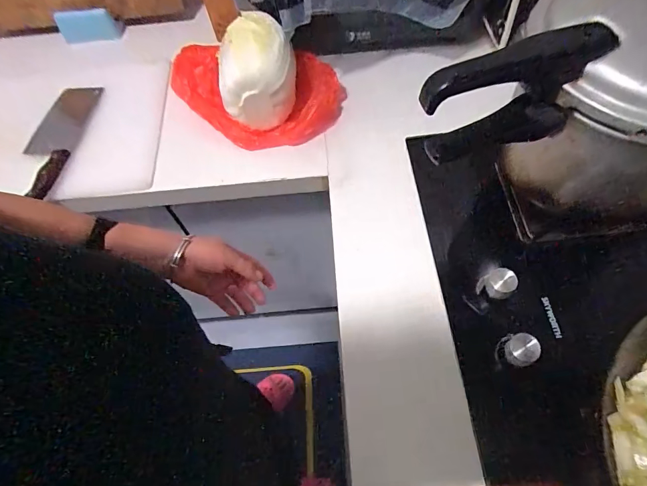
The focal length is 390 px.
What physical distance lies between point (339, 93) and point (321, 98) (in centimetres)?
7.9

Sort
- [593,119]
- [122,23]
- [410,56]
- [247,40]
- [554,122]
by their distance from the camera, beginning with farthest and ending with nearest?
1. [122,23]
2. [410,56]
3. [247,40]
4. [554,122]
5. [593,119]

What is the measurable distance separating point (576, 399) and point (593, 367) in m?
0.05

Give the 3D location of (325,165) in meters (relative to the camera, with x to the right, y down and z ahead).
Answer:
(0.005, -0.143, 0.736)

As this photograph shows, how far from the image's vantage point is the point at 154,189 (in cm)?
75.1

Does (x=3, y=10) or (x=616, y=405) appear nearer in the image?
(x=616, y=405)

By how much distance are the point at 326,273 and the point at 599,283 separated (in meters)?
0.74

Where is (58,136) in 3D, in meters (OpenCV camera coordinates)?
(-0.605, -0.242, 0.947)

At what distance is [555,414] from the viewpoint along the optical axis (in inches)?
18.85

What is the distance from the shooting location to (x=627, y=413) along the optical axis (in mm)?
376

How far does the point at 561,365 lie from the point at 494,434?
0.13 m

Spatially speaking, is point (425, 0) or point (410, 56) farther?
point (410, 56)

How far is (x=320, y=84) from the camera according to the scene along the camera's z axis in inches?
29.26

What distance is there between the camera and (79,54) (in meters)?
1.08

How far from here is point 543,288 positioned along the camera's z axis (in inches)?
21.13

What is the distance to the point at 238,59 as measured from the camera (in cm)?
69.2

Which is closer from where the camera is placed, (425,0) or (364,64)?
(425,0)

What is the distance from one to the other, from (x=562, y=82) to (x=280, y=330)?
3.647 ft

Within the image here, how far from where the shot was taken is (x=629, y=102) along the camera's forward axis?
1.178 ft

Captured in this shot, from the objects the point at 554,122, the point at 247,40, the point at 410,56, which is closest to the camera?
the point at 554,122

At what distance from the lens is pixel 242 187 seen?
0.74 m

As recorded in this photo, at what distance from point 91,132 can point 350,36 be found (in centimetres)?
62.6

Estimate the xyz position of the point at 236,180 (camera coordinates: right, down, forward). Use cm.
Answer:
(-15.7, -11.3, 73.4)
